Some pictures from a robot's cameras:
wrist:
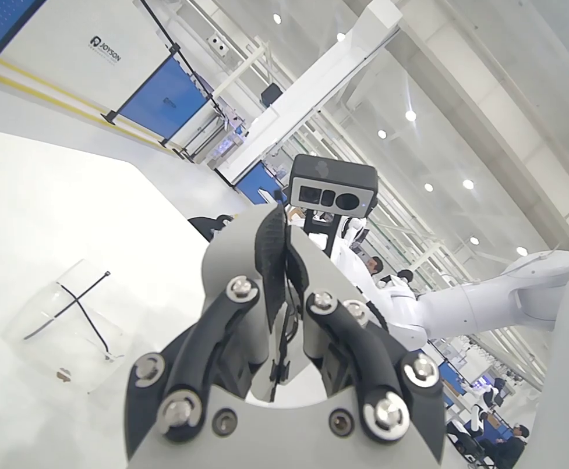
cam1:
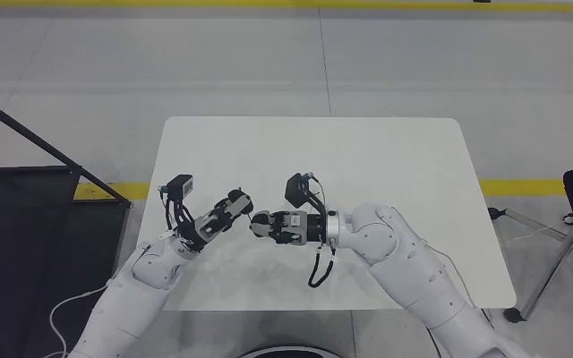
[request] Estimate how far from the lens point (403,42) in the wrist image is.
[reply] Point (403,42) in the wrist image sits 12.9 feet from the camera.
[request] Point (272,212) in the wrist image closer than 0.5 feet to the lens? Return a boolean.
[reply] true
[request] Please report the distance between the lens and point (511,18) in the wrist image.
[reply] The distance from the camera to point (511,18) in the wrist image is 9.0 feet.
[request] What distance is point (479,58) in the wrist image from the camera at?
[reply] Point (479,58) in the wrist image sits 11.1 feet from the camera.
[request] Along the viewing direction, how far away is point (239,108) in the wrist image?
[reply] From the look of it, point (239,108) in the wrist image is 16.9 feet from the camera.
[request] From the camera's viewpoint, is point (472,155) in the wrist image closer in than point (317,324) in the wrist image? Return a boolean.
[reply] false
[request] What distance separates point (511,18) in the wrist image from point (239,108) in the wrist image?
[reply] Straight-line distance, point (511,18) in the wrist image to point (239,108) in the wrist image: 13.5 feet.
